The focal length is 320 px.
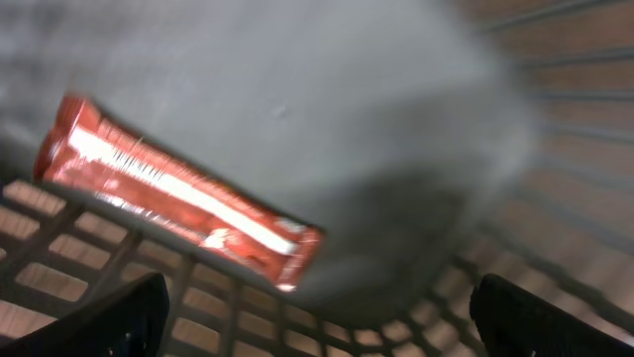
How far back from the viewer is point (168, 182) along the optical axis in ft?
0.675

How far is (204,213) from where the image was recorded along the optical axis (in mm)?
214

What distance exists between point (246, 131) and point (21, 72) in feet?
0.416

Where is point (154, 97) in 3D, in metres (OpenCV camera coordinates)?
(-0.101, -0.050, 0.196)

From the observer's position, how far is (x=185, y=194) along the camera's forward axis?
209mm

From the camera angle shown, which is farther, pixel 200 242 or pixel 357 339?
pixel 357 339

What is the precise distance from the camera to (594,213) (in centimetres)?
20.5

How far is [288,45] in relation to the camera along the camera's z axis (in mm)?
202

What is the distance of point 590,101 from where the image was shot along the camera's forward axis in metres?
0.205

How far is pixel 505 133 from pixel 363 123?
4.72 inches

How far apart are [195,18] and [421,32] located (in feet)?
0.475

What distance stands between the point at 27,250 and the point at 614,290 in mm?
313

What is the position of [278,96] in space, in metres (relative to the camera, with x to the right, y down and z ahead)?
(-0.026, -0.054, 0.210)

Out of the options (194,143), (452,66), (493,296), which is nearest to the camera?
(493,296)

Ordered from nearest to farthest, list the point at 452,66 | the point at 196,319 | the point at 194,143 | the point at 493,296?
1. the point at 493,296
2. the point at 196,319
3. the point at 194,143
4. the point at 452,66

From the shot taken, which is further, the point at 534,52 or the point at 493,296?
the point at 534,52

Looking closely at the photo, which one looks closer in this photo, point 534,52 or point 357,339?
point 534,52

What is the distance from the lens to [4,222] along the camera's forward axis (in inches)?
6.32

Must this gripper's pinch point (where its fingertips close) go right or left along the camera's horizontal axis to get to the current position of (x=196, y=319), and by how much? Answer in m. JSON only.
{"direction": "left", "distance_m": 0.068}

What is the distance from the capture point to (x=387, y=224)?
0.254m

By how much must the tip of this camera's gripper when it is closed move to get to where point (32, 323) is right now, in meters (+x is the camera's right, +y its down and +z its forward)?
(-0.119, 0.027, 0.038)

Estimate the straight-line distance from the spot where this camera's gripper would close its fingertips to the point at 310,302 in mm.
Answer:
168

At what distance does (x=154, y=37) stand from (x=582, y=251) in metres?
0.294

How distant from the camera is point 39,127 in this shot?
0.617ft

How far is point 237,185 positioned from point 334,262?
3.77 inches

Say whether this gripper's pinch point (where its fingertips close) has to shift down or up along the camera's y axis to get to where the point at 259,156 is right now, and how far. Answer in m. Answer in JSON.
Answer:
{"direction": "up", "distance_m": 0.049}

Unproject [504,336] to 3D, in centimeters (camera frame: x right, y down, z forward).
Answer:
(4.7, 4.0, 8.1)
